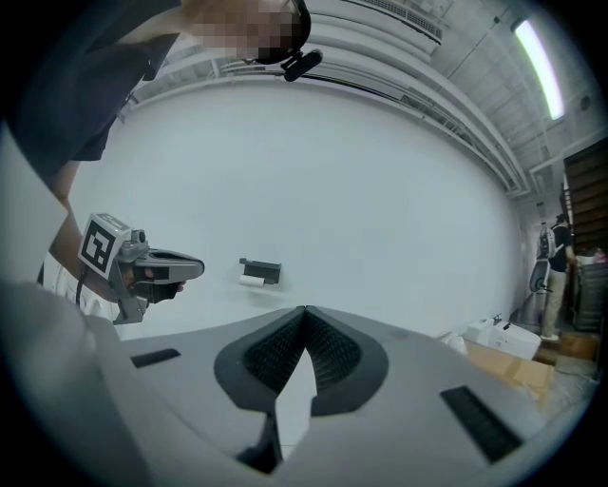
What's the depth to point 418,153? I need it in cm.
92 centimeters

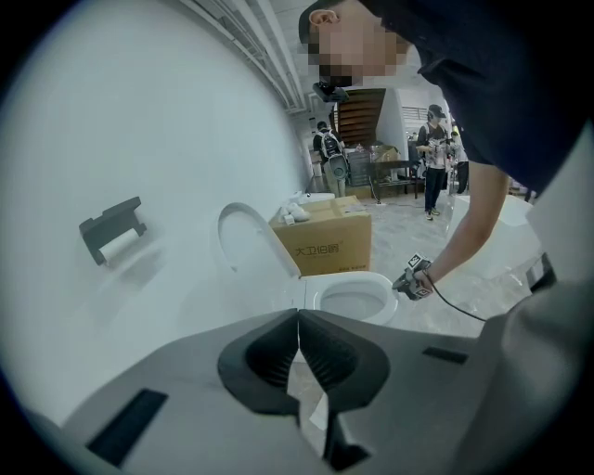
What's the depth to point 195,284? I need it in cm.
47 centimeters

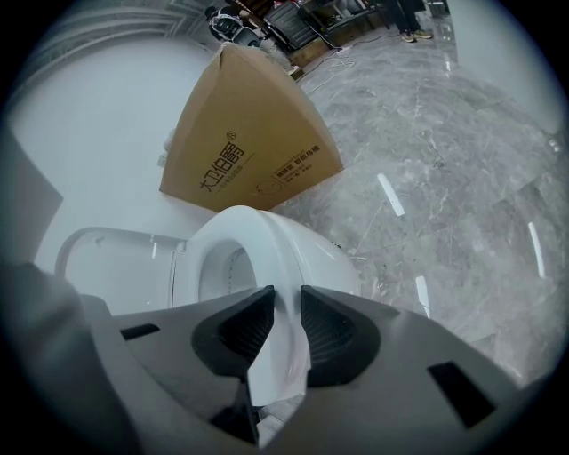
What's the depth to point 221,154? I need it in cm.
47 centimeters

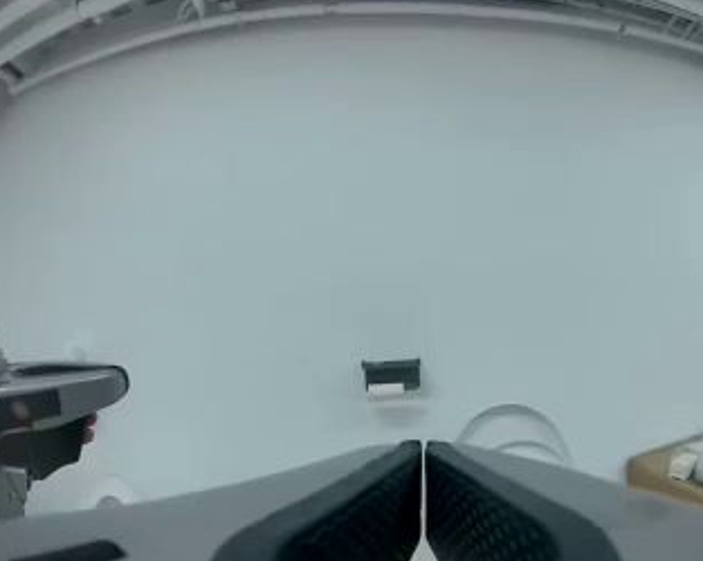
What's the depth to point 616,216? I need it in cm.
106 centimeters

